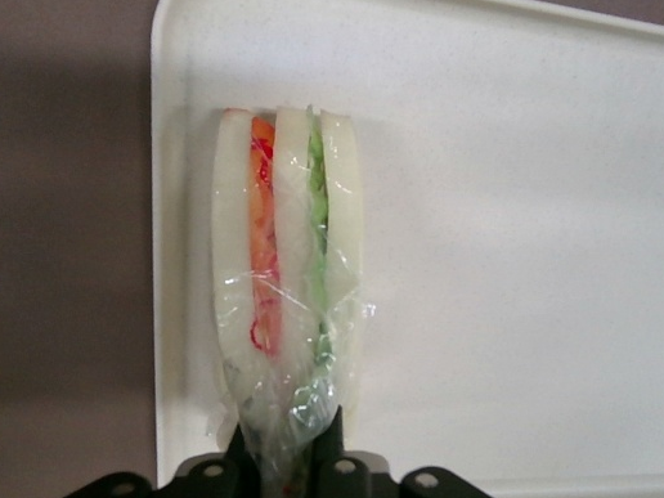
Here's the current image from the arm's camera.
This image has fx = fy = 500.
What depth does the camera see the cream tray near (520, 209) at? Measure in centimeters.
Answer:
22.7 centimeters
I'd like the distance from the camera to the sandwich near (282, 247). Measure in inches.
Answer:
5.9 inches
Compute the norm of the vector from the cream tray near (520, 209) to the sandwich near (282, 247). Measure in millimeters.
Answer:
129 millimeters
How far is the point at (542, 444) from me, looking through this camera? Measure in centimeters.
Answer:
28.4 centimeters
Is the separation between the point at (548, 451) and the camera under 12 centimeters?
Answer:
No
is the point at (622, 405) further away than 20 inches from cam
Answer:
No
